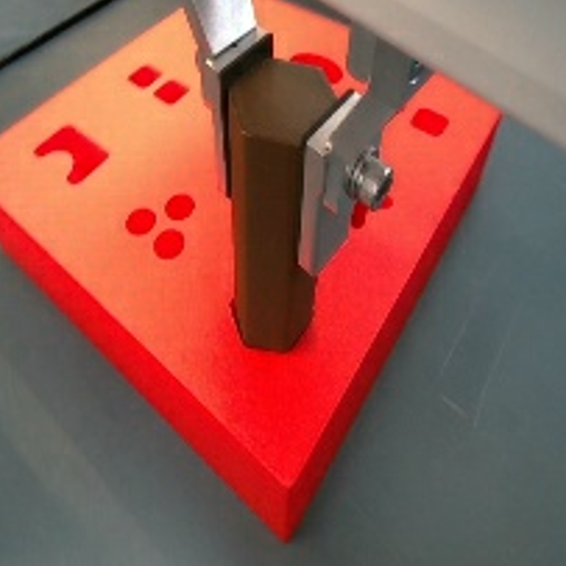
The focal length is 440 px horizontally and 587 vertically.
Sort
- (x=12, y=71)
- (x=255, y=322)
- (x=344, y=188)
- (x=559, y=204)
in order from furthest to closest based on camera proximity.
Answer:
(x=12, y=71) → (x=559, y=204) → (x=255, y=322) → (x=344, y=188)

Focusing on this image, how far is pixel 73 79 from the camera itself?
1.261ft

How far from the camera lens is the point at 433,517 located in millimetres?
199

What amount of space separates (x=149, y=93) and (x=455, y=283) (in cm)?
21.4

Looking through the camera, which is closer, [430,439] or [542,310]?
[430,439]

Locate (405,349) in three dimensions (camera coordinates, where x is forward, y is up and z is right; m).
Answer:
(0.245, -0.028, 0.068)

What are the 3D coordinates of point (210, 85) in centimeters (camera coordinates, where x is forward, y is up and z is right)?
(14.0, 4.8, -2.3)

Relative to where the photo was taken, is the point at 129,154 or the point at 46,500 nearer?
the point at 46,500

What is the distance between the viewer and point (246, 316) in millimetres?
177

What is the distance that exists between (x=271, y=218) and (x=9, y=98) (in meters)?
0.34

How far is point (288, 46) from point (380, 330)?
0.19 m

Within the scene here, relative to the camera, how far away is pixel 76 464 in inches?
8.17

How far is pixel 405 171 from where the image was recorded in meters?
0.25

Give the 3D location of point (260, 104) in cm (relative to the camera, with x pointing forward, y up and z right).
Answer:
(13.5, 4.1, -0.7)

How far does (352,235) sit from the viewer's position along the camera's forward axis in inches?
8.70

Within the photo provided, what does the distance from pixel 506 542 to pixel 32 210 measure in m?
0.26

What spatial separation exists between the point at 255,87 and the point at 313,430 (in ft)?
0.31

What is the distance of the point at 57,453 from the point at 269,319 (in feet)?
0.41

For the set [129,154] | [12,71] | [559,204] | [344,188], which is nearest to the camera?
[344,188]

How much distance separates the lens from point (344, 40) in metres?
0.32

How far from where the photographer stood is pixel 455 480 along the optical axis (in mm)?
208

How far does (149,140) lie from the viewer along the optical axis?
10.16 inches

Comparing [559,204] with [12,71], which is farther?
[12,71]
